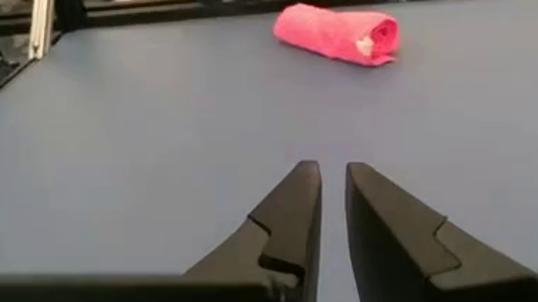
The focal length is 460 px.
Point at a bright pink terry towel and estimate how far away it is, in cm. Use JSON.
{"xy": [355, 37], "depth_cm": 52.6}
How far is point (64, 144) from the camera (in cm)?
44.5
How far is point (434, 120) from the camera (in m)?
0.418
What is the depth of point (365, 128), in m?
0.417
